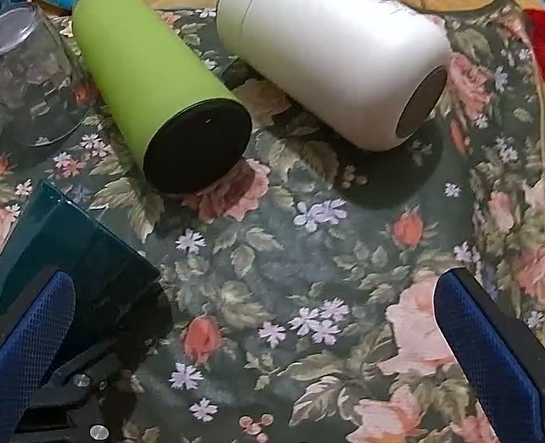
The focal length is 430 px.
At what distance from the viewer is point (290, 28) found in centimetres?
21.5

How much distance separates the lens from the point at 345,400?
19.1 centimetres

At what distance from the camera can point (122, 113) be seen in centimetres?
22.0

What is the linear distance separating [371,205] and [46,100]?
8.43 inches

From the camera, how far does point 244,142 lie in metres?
0.236

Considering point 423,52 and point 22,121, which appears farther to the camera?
point 22,121

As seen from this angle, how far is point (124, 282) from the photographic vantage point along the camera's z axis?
17.5 centimetres

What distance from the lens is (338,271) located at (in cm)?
22.1

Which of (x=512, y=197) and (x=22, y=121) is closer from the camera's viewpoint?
(x=22, y=121)

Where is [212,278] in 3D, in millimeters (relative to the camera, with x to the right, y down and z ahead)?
(-31, 30, 222)

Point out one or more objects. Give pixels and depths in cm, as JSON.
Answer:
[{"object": "matt green bottle", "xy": [153, 89], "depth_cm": 20.5}, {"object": "satin cream flask", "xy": [335, 47], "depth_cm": 20.2}, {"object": "floral woven cloth", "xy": [321, 285], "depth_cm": 21.9}]

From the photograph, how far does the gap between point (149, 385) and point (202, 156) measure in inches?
4.81

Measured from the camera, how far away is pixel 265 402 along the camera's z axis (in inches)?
7.55

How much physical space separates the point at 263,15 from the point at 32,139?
0.586 ft

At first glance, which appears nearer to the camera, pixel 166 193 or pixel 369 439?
pixel 369 439

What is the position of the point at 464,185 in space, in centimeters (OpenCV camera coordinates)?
(11.7, -1.8, 24.3)

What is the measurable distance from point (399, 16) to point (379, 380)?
0.587 ft

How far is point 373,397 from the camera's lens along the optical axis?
0.191 m
